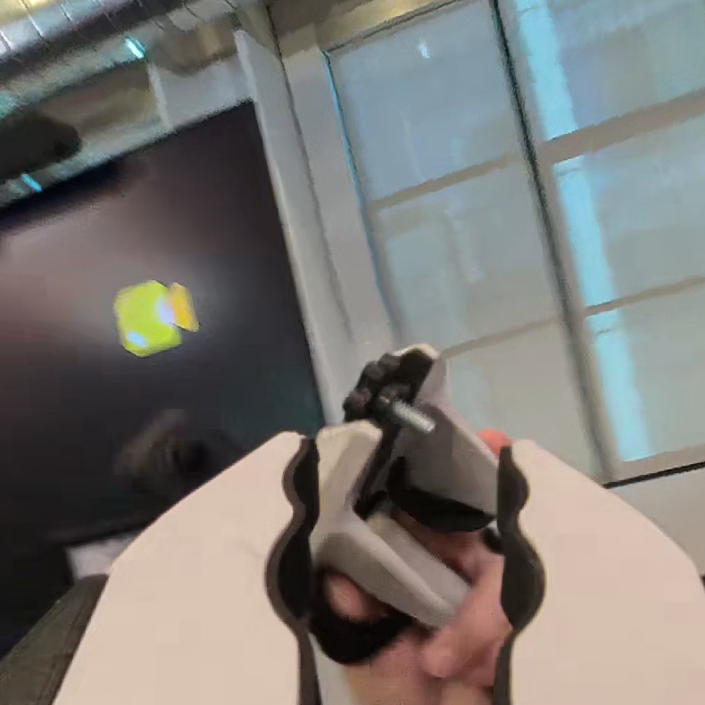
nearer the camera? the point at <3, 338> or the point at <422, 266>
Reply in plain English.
Of the point at <422, 266> and the point at <3, 338>, the one nearer the lens is the point at <3, 338>.
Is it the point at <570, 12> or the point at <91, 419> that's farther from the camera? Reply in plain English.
Of the point at <570, 12> and the point at <91, 419>, the one farther from the camera is the point at <570, 12>.
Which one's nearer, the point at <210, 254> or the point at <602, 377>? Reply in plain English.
Comparing the point at <210, 254> with the point at <602, 377>, the nearer to the camera is the point at <210, 254>.
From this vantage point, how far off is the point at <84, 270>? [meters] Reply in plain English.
The point at <84, 270> sits 1.70m from the camera.
